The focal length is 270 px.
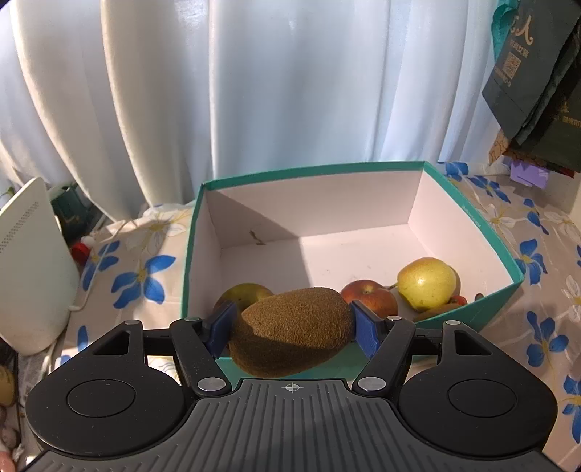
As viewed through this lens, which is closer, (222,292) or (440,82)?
(222,292)

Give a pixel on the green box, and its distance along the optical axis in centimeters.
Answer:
(472, 218), 24.4 centimeters

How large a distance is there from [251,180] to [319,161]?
0.25 metres

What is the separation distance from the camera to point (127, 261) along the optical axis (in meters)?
0.35

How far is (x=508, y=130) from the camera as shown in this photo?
31.3cm

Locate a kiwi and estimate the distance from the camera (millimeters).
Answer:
(291, 330), 115 millimeters

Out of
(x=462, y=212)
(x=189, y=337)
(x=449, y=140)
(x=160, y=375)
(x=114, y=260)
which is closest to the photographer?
(x=160, y=375)

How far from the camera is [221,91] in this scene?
0.35 metres

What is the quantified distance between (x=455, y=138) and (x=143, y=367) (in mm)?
677

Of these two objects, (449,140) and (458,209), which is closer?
(458,209)

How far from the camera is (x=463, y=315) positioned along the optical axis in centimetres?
17.3

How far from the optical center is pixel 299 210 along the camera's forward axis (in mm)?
339

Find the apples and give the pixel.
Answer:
(369, 300)

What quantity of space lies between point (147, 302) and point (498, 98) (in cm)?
64.7

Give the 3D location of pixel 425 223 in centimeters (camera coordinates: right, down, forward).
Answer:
(18.4, -2.2, 33.9)

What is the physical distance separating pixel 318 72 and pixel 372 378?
1.456 feet

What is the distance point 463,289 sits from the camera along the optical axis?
26.9cm

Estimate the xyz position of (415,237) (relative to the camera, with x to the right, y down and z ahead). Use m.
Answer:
(0.181, -0.003, 0.365)

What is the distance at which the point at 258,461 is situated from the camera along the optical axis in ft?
0.12

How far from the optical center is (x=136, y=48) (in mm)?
257
